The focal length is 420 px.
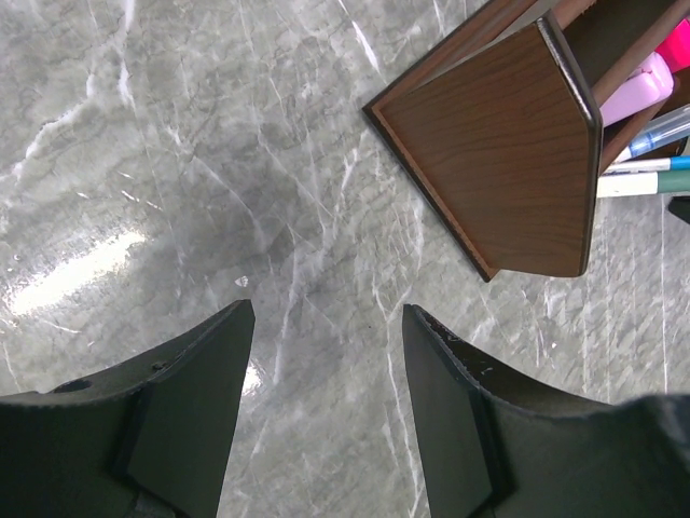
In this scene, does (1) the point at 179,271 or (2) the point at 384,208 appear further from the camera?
(2) the point at 384,208

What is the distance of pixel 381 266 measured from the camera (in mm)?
280

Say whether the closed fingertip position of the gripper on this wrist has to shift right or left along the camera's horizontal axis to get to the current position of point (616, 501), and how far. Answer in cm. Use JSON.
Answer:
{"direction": "right", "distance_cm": 3.2}

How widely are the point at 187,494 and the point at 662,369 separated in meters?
0.461

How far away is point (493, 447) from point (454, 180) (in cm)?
21.1

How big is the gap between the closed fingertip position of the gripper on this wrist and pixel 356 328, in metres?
0.131

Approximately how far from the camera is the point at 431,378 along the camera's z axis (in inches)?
4.05

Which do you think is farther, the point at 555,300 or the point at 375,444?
the point at 555,300

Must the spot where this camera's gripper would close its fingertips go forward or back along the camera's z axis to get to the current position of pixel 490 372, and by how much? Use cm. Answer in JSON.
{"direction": "back", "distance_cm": 6.4}

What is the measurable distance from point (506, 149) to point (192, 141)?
0.539 feet

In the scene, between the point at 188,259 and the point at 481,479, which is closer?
the point at 481,479

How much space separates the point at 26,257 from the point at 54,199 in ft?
0.104

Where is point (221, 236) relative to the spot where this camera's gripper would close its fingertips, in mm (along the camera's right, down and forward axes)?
(-64, -32, 92)

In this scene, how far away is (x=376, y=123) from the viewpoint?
0.859 feet

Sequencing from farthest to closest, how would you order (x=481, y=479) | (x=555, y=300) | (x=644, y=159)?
1. (x=555, y=300)
2. (x=644, y=159)
3. (x=481, y=479)

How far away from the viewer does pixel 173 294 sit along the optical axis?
0.766 feet

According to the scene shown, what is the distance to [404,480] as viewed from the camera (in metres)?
0.299

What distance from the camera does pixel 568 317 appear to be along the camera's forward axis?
34.8cm

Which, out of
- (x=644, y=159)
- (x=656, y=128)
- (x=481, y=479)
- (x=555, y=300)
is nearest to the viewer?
(x=481, y=479)

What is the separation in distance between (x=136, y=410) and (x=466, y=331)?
273mm

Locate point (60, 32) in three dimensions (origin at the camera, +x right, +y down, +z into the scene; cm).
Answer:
(-13.9, -11.3, 20.6)

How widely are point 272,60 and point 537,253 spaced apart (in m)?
0.189

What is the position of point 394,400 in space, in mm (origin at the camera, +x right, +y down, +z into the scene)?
(35, 96, 291)

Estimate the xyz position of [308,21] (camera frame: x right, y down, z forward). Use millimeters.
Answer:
(-21, -144, 251)

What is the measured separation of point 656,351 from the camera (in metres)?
0.393

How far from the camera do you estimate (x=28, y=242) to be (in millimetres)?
207

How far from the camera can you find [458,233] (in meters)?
0.286
